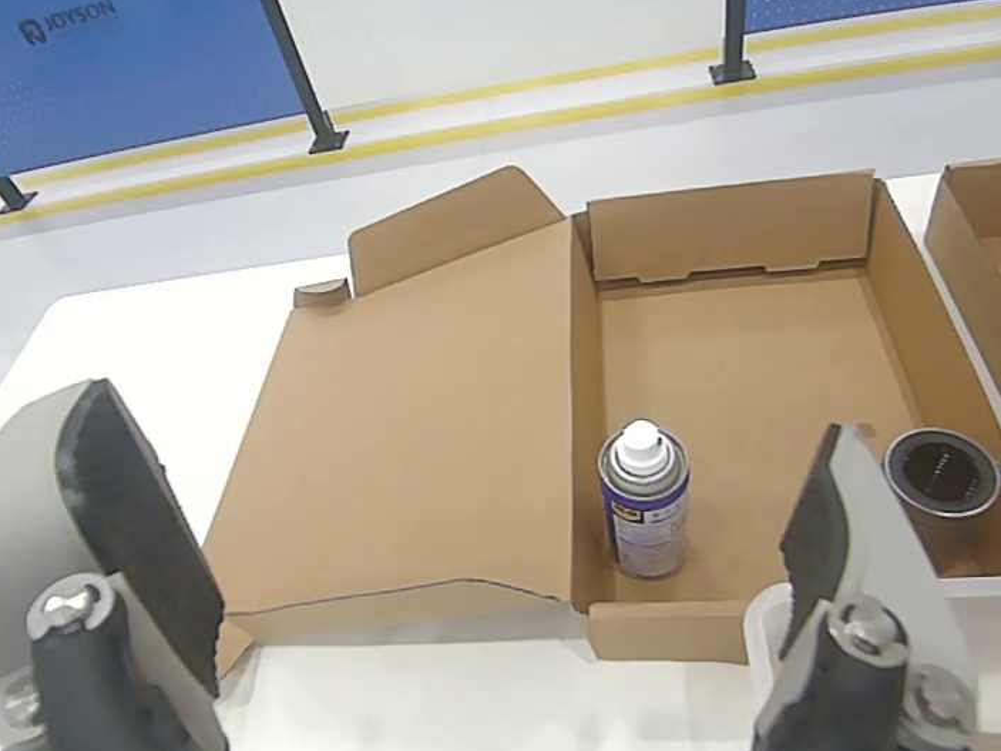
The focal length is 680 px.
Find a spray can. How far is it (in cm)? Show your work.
Location: (642, 468)
Edges: (604, 505), (687, 492)
Apparent span = √((687 − 604)² + (505 − 492)²) = 84 px
Actual span ≈ 4.0 cm
Distance = focal length × actual span / apparent span = 680 × 4.0 / 84 = 32.4 cm
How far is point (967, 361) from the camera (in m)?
0.365
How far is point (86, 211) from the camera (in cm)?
261.3
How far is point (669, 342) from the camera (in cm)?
50.0
